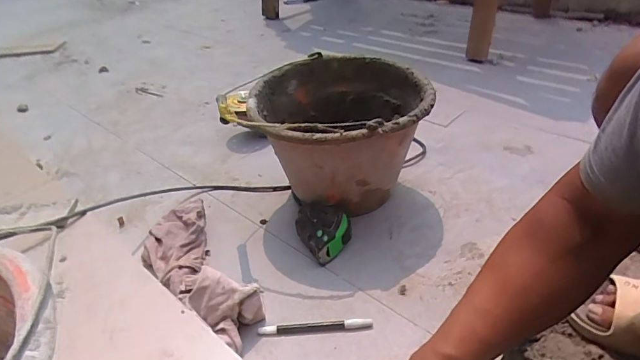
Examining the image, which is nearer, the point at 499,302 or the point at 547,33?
the point at 499,302

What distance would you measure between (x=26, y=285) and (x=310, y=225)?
38.3 centimetres

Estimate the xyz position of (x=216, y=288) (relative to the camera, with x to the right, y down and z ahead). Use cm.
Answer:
(-12.4, 13.0, 48.4)

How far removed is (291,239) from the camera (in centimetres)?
64.1

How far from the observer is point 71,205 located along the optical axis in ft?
1.867

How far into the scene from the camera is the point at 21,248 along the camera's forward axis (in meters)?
0.520

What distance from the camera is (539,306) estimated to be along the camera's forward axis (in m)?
0.351

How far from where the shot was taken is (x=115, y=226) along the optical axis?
69.6 cm

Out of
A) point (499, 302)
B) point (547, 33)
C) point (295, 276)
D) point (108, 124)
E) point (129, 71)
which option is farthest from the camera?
point (547, 33)

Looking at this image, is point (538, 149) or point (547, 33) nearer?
point (538, 149)

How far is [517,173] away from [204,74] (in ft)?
3.024

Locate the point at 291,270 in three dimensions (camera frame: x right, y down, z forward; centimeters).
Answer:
(-4.2, 13.5, 59.1)

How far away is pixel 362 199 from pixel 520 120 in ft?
1.523

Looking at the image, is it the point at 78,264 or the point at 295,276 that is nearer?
the point at 78,264

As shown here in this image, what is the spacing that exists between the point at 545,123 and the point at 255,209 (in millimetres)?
643

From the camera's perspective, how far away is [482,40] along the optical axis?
115.3cm

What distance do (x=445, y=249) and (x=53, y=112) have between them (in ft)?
3.235

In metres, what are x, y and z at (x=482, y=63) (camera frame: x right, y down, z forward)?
(0.483, -0.346, 1.175)

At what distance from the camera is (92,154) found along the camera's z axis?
870 millimetres

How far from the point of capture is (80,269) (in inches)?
19.13

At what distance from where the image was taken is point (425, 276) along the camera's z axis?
0.567m

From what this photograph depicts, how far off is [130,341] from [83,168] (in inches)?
21.63

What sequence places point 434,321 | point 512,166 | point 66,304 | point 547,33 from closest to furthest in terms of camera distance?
point 66,304, point 434,321, point 512,166, point 547,33
